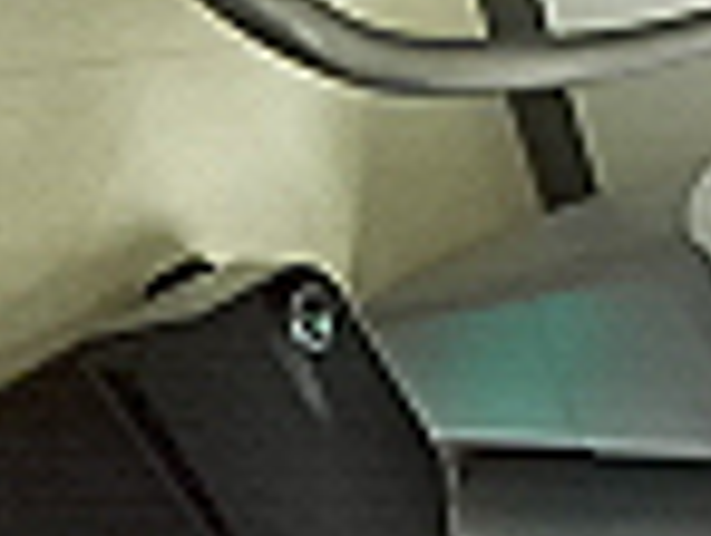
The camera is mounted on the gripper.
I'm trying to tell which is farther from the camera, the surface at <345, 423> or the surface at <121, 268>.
The surface at <121, 268>
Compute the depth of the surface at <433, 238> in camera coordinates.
1.356 m
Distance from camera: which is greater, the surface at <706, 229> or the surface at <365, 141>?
The surface at <365, 141>
